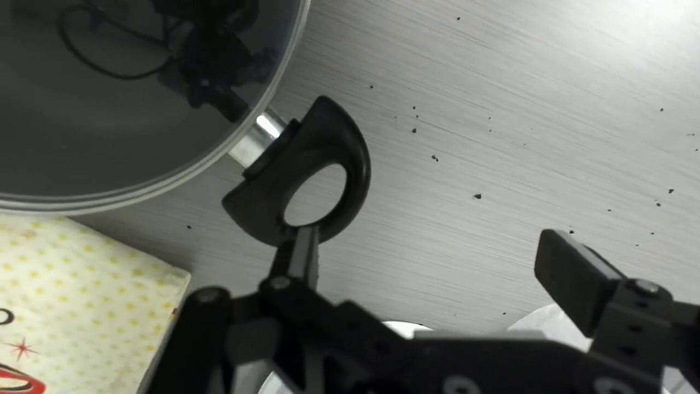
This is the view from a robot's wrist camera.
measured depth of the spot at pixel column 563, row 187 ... 34cm
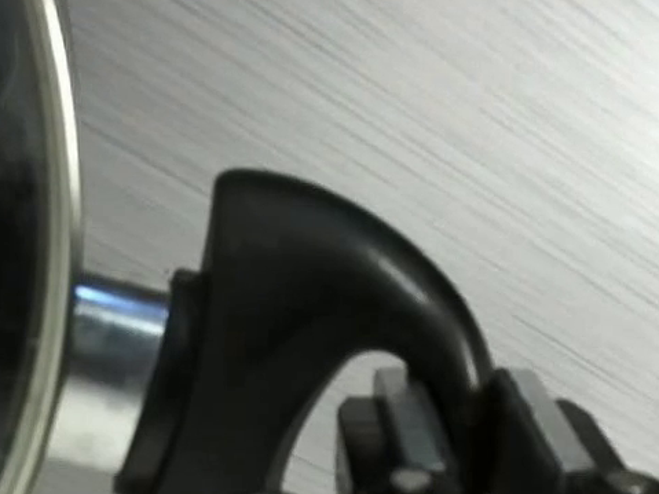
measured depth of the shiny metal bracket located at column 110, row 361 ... 16cm
